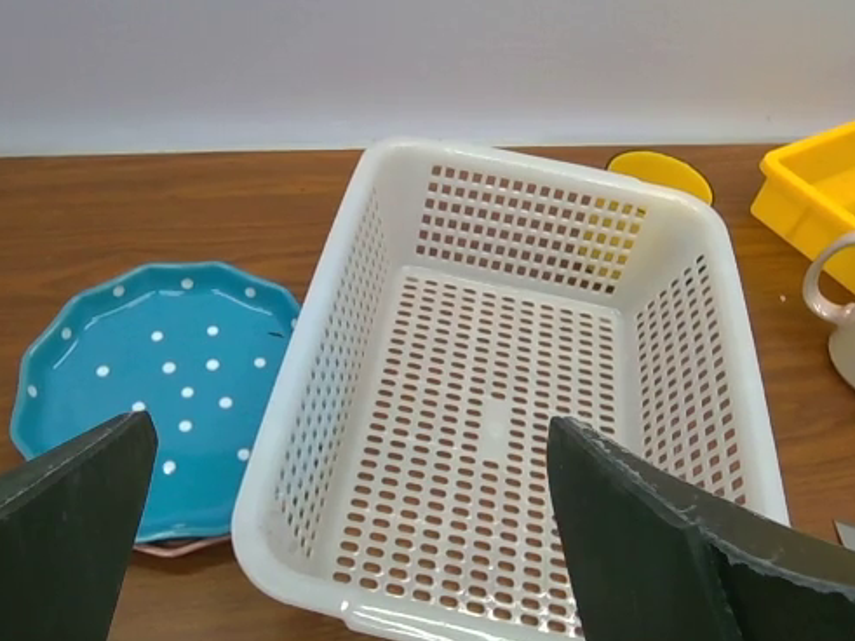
- Splitting the image down the middle, would the left piece hold less or more of the blue plate at pixel x=175, y=342 than the right piece?
= more
- Placing a thin print of this photo face down on a lightbox and looking down through the paper, which side would the blue plate at pixel x=175, y=342 appear on: left or right?
= right
